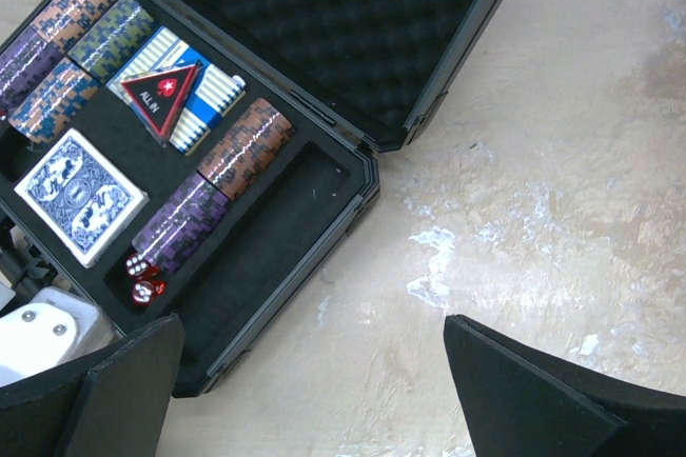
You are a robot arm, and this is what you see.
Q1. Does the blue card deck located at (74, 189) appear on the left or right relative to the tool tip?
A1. left

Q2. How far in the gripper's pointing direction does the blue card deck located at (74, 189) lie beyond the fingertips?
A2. 181 mm

